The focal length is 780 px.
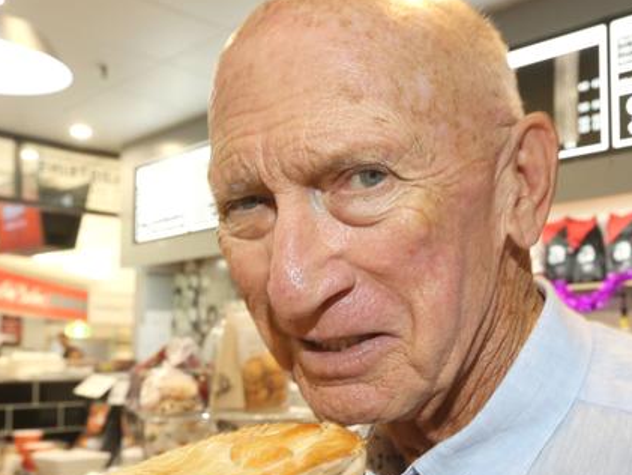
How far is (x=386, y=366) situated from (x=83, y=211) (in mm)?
5775

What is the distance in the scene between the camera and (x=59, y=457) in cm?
284

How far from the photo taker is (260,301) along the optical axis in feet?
3.32

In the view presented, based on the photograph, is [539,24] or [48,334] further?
[48,334]

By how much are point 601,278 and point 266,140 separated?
352cm

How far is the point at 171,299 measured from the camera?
24.5 ft

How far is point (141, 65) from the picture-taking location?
5.44 m

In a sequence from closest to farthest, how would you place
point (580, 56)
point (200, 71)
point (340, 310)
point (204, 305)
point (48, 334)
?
1. point (340, 310)
2. point (580, 56)
3. point (200, 71)
4. point (204, 305)
5. point (48, 334)

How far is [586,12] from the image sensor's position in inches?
162

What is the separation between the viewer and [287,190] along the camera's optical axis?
36.2 inches

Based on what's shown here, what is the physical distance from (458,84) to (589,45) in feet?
10.5

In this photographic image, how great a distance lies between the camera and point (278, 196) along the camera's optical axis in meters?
0.93

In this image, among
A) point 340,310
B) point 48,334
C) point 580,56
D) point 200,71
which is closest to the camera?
point 340,310

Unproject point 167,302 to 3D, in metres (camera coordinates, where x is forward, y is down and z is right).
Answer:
(7.46, 0.63, -1.42)

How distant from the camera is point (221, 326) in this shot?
2.41m

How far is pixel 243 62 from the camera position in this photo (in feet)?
3.19

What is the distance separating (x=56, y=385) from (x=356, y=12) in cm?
419

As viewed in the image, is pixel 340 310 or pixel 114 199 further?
pixel 114 199

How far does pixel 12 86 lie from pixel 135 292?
4.35m

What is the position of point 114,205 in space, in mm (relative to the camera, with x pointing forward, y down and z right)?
(8480, -351, -2190)

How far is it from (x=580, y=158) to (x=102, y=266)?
385 inches

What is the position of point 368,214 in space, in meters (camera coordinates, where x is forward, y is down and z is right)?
(0.91, -0.03, 0.06)

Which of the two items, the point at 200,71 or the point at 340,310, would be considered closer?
the point at 340,310
